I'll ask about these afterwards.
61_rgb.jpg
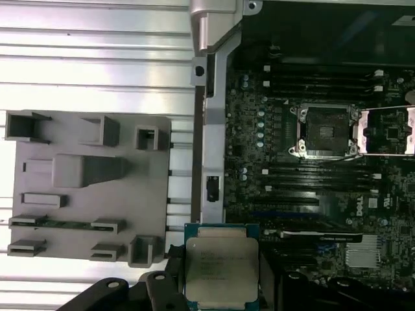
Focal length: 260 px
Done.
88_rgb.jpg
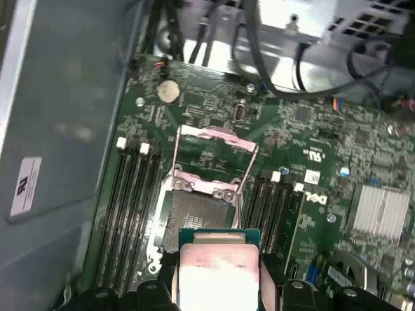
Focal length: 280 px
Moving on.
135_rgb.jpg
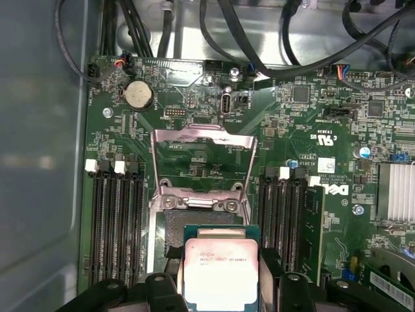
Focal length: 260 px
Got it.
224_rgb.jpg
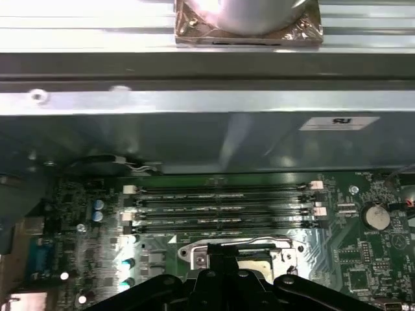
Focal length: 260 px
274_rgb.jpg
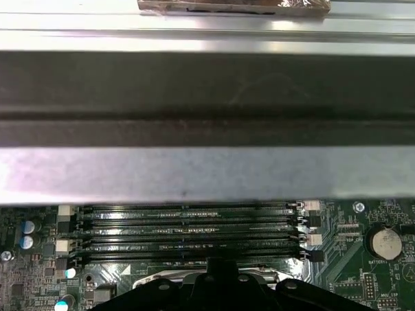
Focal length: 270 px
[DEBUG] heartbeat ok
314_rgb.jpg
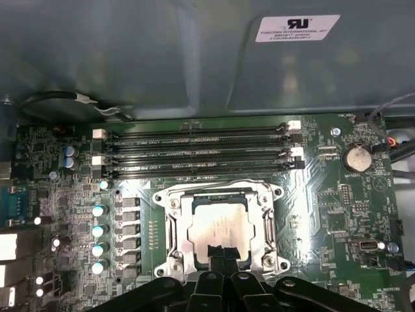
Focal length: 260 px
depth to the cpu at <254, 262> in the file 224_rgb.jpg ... 200mm
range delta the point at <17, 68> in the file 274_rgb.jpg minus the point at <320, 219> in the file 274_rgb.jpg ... -136mm
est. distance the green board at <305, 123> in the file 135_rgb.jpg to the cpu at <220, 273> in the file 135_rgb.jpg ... 125mm
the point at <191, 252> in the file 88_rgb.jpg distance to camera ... 146mm
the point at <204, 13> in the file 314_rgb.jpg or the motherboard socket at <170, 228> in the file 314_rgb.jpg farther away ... The motherboard socket at <170, 228> in the file 314_rgb.jpg
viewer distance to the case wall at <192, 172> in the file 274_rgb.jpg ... 33mm
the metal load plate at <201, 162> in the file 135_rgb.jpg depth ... 197mm
